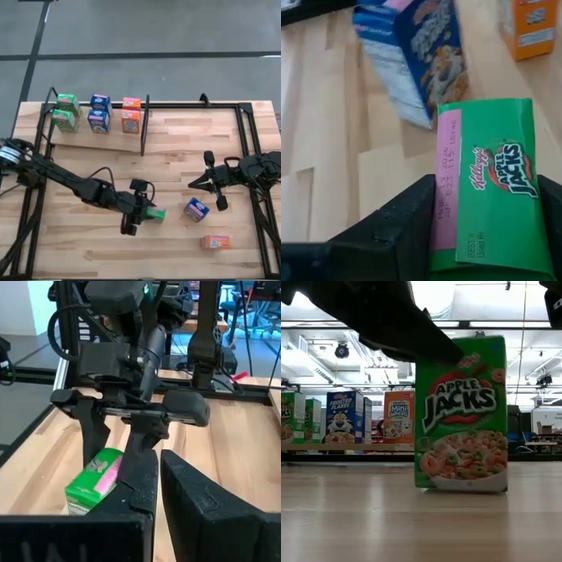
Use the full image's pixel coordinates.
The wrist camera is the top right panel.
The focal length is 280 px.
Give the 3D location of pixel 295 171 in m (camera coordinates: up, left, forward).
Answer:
(-0.030, 0.119, 0.283)

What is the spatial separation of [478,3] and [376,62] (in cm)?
22.7

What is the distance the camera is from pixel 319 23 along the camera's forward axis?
0.433 metres

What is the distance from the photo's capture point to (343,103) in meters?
0.322

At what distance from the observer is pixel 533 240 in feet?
0.252

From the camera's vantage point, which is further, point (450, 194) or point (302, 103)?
point (302, 103)

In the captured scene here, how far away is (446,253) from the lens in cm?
8.1

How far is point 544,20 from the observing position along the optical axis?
0.252m

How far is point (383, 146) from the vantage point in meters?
0.273

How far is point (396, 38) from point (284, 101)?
8.73 inches

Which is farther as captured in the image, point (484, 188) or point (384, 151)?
point (384, 151)

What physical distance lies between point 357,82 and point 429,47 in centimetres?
14.9

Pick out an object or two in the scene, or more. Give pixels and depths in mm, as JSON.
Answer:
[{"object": "top panel", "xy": [487, 178], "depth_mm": 90}]

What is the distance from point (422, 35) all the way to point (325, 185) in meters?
0.159

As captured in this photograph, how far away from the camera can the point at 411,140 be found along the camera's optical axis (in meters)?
0.268

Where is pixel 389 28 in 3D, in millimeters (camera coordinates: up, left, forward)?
(70, 20, 177)

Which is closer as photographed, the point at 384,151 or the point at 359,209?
the point at 359,209

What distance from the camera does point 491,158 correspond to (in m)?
0.094
